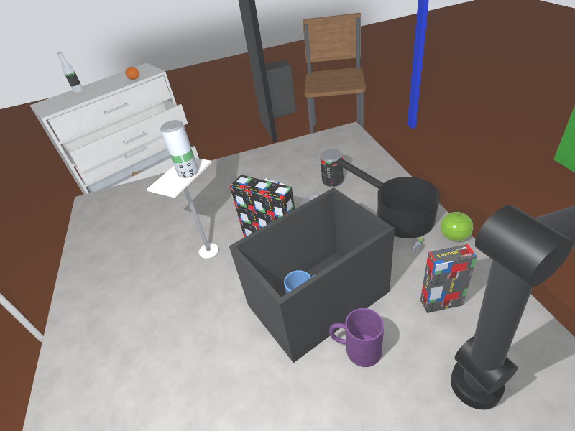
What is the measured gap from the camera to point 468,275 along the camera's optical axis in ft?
2.711

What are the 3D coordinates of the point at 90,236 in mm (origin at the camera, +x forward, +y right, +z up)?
(1271, -658, -71)

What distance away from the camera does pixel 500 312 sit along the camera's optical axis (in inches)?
21.20

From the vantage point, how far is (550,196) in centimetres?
229.4

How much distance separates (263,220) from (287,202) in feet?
0.322

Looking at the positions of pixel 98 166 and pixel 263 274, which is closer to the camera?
pixel 263 274

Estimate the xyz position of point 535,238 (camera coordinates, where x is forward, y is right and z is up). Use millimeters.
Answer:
(435, 284, -26)

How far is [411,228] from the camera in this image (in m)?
1.055

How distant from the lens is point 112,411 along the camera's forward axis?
32.10 inches

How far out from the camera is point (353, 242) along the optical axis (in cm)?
96.7

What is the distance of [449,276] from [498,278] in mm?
331

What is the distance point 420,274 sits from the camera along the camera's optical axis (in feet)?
3.228

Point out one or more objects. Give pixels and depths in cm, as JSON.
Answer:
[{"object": "can", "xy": [179, 148], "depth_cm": 88.5}, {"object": "mug", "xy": [363, 330], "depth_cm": 85.8}, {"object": "box", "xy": [447, 277], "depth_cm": 81.9}, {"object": "pot", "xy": [403, 200], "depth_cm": 119.9}]

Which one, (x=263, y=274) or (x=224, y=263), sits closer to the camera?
(x=263, y=274)

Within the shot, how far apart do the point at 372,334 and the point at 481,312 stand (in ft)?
1.030

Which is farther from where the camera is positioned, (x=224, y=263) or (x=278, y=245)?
(x=224, y=263)

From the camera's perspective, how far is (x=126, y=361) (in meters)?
0.902

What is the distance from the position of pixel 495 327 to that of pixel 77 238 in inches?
48.62
